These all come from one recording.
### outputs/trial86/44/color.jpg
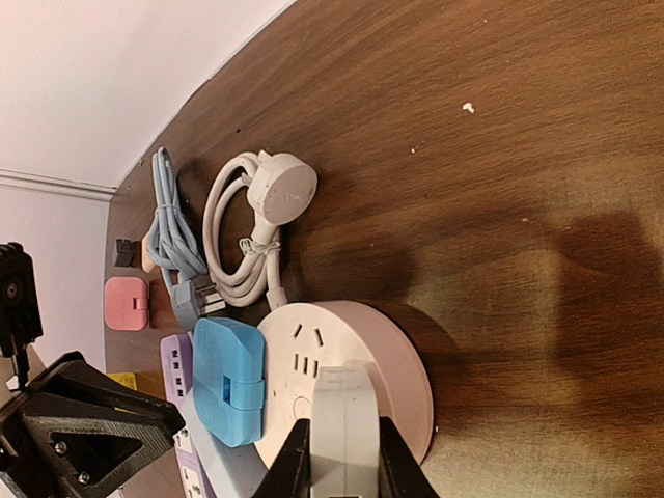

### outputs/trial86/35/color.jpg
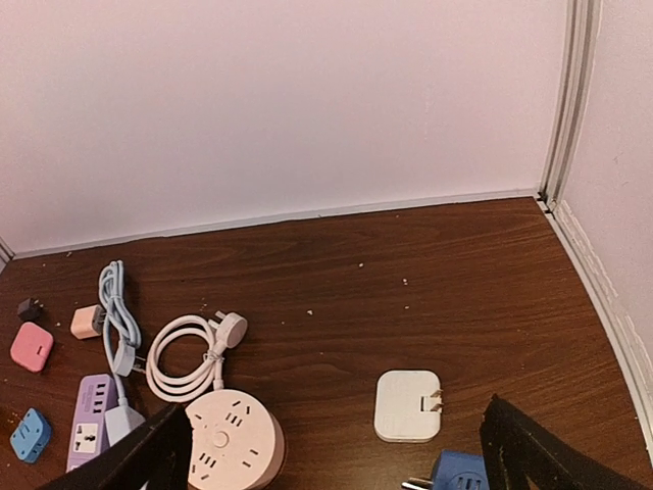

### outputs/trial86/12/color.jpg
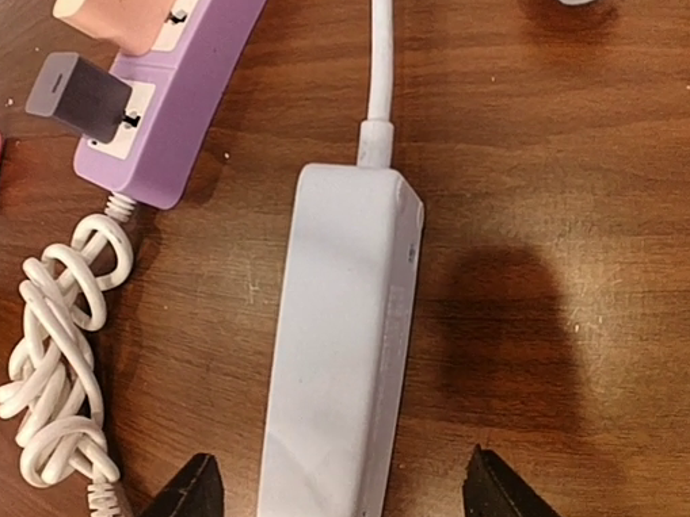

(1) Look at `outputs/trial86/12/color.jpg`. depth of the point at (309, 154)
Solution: about 171 millimetres
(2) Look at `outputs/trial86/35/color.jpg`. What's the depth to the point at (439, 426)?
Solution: about 253 millimetres
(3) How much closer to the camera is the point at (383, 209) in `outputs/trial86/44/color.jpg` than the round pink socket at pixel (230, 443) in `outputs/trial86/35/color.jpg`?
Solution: 91 millimetres
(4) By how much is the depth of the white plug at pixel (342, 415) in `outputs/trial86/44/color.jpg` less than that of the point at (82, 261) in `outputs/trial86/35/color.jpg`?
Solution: 440 millimetres
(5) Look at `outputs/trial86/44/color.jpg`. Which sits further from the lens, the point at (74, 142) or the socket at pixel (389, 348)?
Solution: the point at (74, 142)
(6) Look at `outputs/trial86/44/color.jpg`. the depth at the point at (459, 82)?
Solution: about 139 millimetres
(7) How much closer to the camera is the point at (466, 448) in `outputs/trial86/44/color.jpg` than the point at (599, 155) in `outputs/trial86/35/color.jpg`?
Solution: 226 millimetres
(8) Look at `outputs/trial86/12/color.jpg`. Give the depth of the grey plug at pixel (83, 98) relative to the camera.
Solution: about 153 millimetres
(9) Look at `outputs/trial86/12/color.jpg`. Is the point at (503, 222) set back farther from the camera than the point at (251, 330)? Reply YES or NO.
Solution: NO
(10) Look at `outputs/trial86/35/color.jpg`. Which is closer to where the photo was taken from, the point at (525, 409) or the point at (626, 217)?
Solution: the point at (525, 409)
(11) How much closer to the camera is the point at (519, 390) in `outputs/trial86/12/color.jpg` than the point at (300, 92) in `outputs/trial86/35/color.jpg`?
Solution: 264 millimetres
